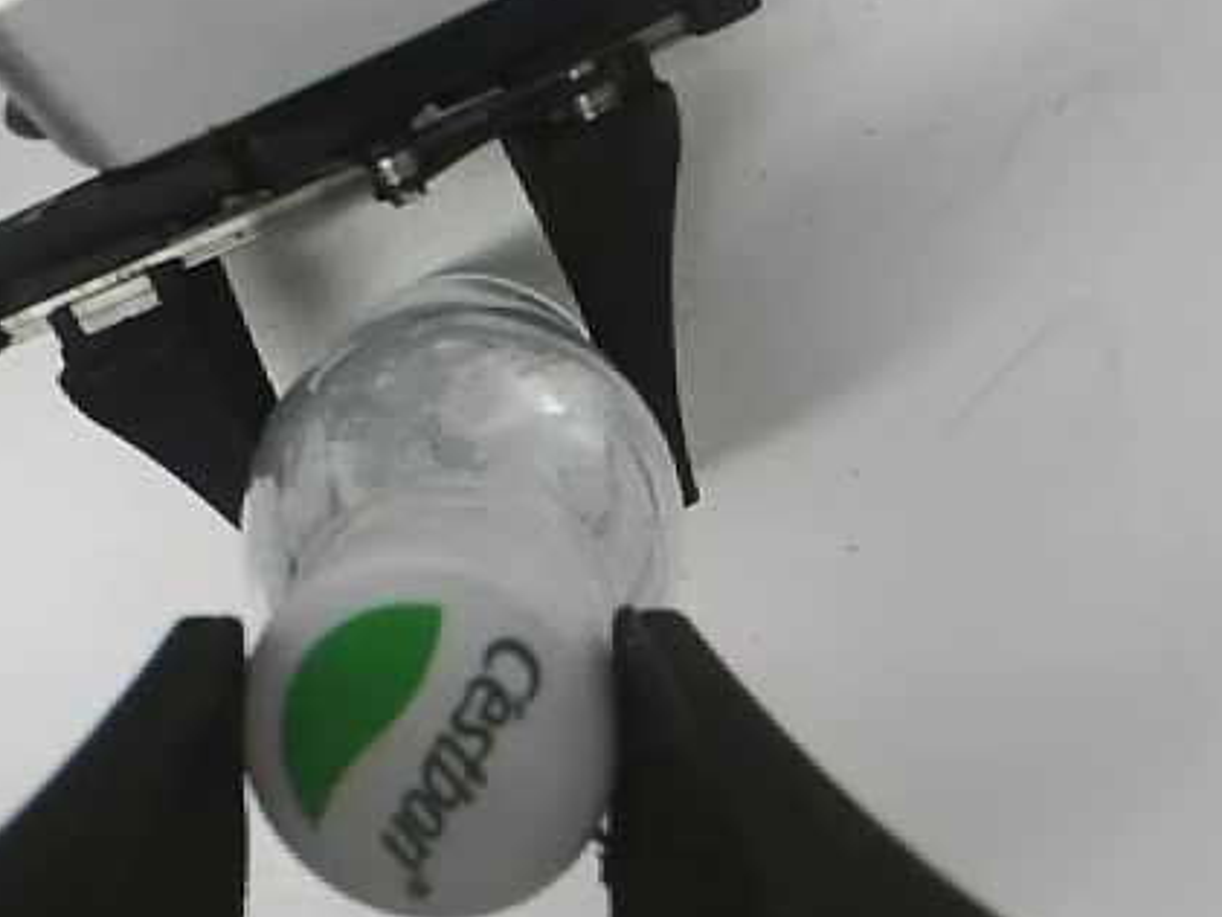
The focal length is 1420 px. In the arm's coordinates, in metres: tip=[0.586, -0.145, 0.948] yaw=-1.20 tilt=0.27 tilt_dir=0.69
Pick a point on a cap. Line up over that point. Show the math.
Cap: at (428, 753)
Going straight down, the gripper lands at: (434, 732)
Gap right in the image ≈ 0.001 m
Gap up in the image ≈ 0.004 m
Image right, in the arm's axes = (cos(yaw), sin(yaw)) = (cos(-1.20), sin(-1.20)) = (0.362, -0.932)
Image up, in the arm's axes = (-sin(yaw), cos(yaw)) = (0.932, 0.362)
Move = gap right × image right + gap up × image up = 0.001 × (0.362, -0.932) + 0.004 × (0.932, 0.362) = (0.004, 0.001) m
New position = tip + move = (0.586, -0.145) + (0.004, 0.001) = (0.590, -0.144) m
Length of the move = √(0.004² + 0.001²) = 0.004 m
Lined up before moving (within 0.02 m)? 0.004 < 0.02, so yes
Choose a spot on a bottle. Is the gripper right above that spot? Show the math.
Bottle: at (457, 445)
Going straight down, the gripper lands at: (434, 732)
Gap right in the image ≈ 0.000 m
Gap up in the image ≈ 0.019 m
Image right, in the arm's axes = (cos(yaw), sin(yaw)) = (cos(-1.20), sin(-1.20)) = (0.362, -0.932)
Image up, in the arm's axes = (-sin(yaw), cos(yaw)) = (0.932, 0.362)
Move = gap right × image right + gap up × image up = 0.000 × (0.362, -0.932) + 0.019 × (0.932, 0.362) = (0.018, 0.007) m
New position = tip + move = (0.586, -0.145) + (0.018, 0.007) = (0.604, -0.138) m
Length of the move = √(0.018² + 0.007²) = 0.019 m
Lined up (within 0.02 m)? 0.019 < 0.02, so yes
